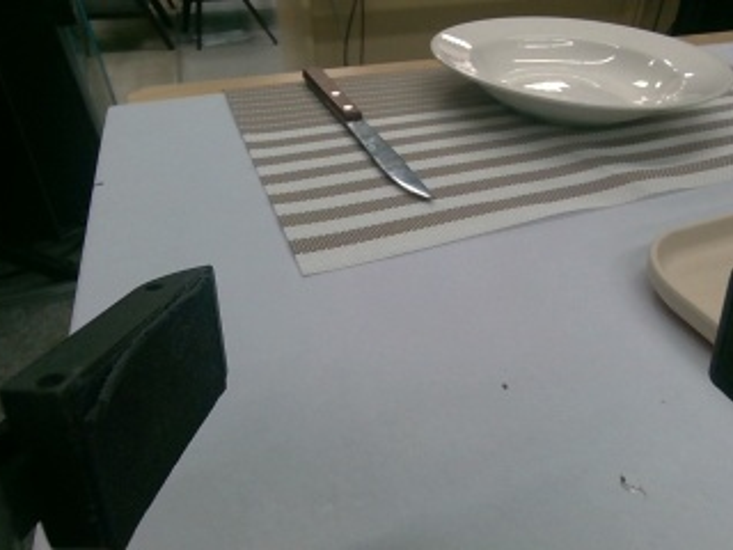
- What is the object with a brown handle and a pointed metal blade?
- A knife.
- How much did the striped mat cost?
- I can't tell the price of the striped mat from a photo.
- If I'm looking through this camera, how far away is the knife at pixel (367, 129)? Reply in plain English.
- About 12.6 inches from the camera.
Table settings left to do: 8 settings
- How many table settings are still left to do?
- There are 8 settings left to do.
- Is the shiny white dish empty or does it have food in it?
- The shiny white dish is empty.
